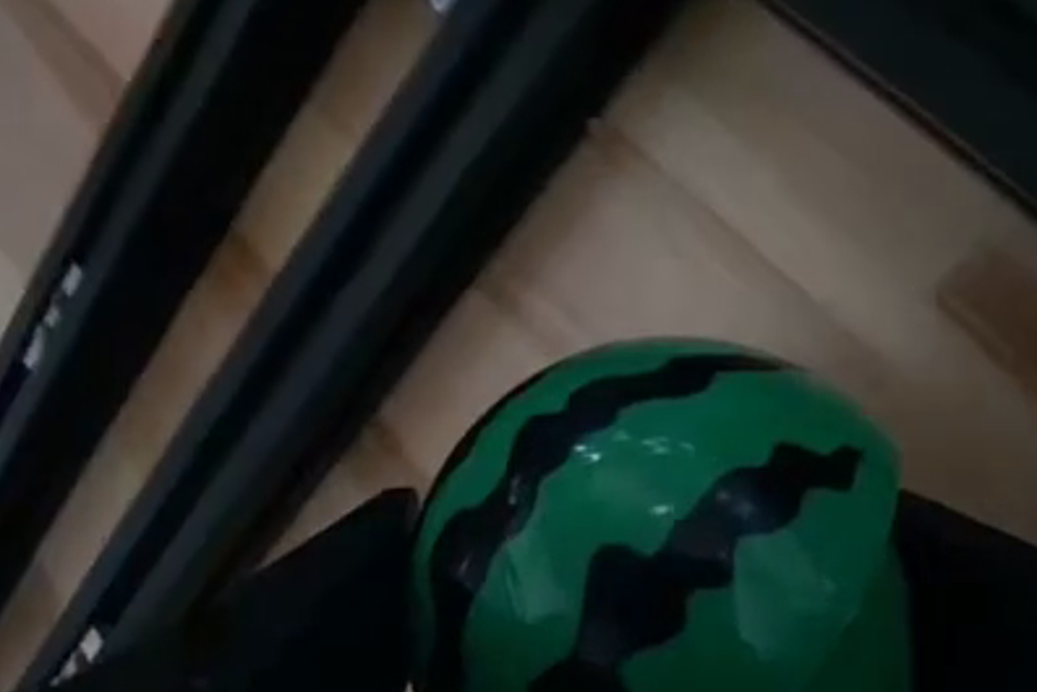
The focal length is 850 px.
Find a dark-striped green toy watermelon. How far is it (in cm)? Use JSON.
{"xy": [664, 675], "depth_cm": 7.2}
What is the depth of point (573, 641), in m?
0.07
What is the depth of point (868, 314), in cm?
11.6
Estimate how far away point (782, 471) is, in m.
0.08
